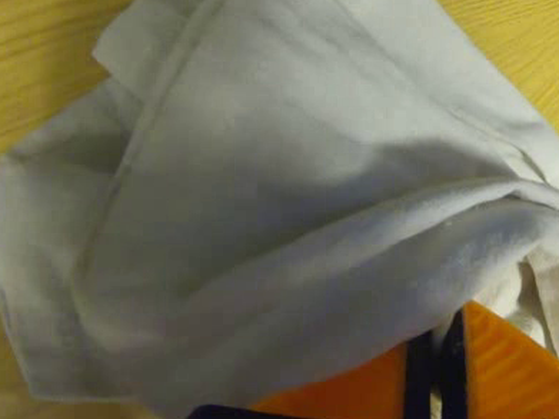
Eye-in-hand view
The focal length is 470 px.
What distance is pixel (179, 371) from the camera at (inches)? 4.7 inches.
How far are pixel (179, 371) and pixel (219, 140) from each other (inches)? 3.0 inches.
Pixel (123, 352) is how far from the camera (inches)? 4.8 inches.
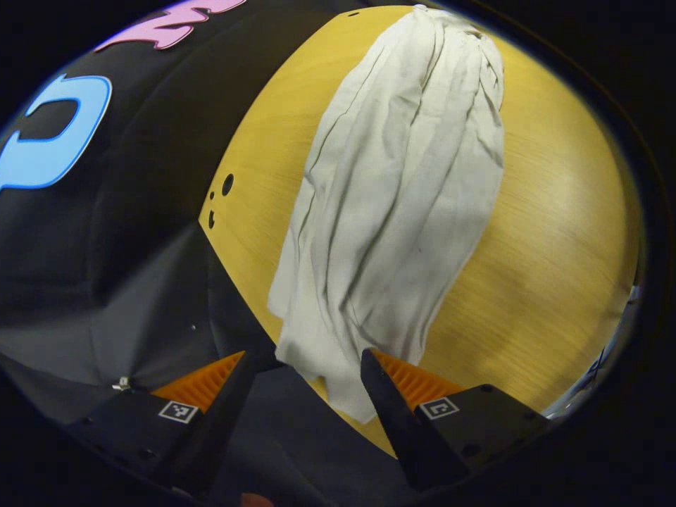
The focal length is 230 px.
What distance is pixel (345, 314) from the camera at (inches)? 7.0 inches.
How far are pixel (282, 272) and pixel (245, 191) from each other (inches)? 8.6 inches.
Pixel (334, 341) is how far from the camera (inches)? 7.3 inches.
